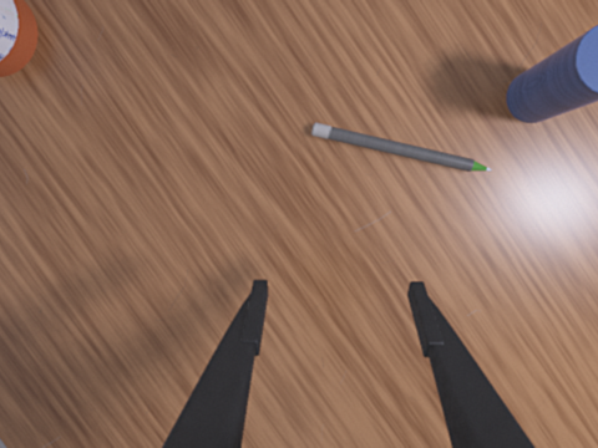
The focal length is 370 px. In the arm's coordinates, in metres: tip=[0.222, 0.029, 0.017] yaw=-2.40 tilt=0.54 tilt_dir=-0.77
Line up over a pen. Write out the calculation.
Pen: at (396, 148)
Spot straight below the gripper: (334, 254)
Offset right in the picture ≈ 0.035 m
Offset up in the picture ≈ 0.067 m
Picture right, in the arm's axes = (cos(yaw), sin(yaw)) = (cos(-2.40), sin(-2.40)) = (-0.737, -0.675)
Picture up, in the arm's axes = (-sin(yaw), cos(yaw)) = (0.675, -0.737)
Move = offset right * picture right + offset up * picture up = 0.035 * (-0.737, -0.675) + 0.067 * (0.675, -0.737) = (0.019, -0.073) m
Target = tip + move = (0.222, 0.029) + (0.019, -0.073) = (0.241, -0.044) m
Distance to move = sqrt(0.019^2 + (-0.073)^2) = 0.075 m
Lined up before moving (within 0.02 m)? 0.075 >= 0.02, so no
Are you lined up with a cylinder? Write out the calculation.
Cylinder: at (579, 74)
Spot straight below the gripper: (334, 254)
Offset right in the picture ≈ 0.104 m
Offset up in the picture ≈ 0.092 m
Picture right, in the arm's axes = (cos(yaw), sin(yaw)) = (cos(-2.40), sin(-2.40)) = (-0.737, -0.675)
Picture up, in the arm's axes = (-sin(yaw), cos(yaw)) = (0.675, -0.737)
Move = offset right * picture right + offset up * picture up = 0.104 * (-0.737, -0.675) + 0.092 * (0.675, -0.737) = (-0.015, -0.138) m
Target = tip + move = (0.222, 0.029) + (-0.015, -0.138) = (0.207, -0.109) m
Distance to move = sqrt((-0.015)^2 + (-0.138)^2) = 0.139 m
Lined up (within 0.02 m)? 0.139 >= 0.02, so no
